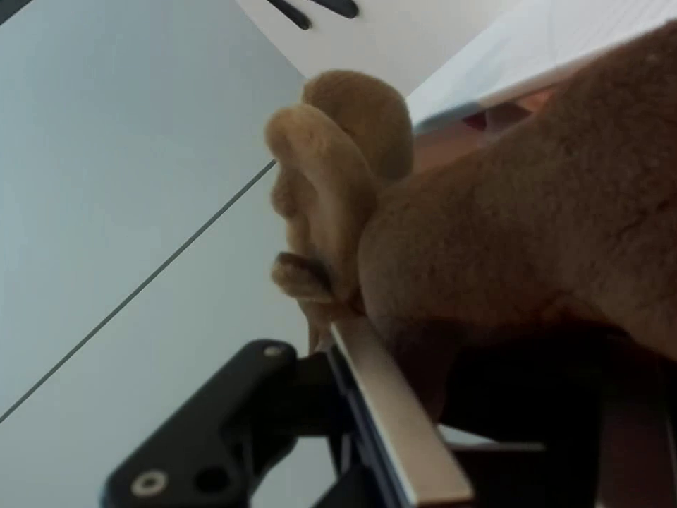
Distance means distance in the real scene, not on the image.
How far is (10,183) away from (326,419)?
1.250m

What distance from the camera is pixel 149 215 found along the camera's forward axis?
3.268 ft

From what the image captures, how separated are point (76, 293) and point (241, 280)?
1.129 feet

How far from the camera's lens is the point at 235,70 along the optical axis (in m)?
1.055

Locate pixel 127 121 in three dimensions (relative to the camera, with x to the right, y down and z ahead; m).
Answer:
(-0.451, -0.285, 1.087)

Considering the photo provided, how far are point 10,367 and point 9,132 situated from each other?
0.565 meters

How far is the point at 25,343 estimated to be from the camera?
96.6 cm

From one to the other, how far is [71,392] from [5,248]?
370 mm

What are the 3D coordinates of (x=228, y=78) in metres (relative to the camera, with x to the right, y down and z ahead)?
(-0.226, -0.359, 1.052)

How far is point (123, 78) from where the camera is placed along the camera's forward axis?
1127 mm

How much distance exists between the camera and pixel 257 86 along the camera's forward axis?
1029mm

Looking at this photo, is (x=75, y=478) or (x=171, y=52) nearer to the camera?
(x=75, y=478)

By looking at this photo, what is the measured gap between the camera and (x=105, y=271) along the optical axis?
0.976m

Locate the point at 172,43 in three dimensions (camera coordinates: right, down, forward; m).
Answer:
(-0.367, -0.464, 1.125)

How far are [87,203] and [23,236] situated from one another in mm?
158

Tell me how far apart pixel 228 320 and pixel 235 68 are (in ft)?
1.727

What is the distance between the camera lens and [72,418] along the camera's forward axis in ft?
2.939

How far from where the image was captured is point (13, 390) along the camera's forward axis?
938mm

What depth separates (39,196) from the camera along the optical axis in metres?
1.077
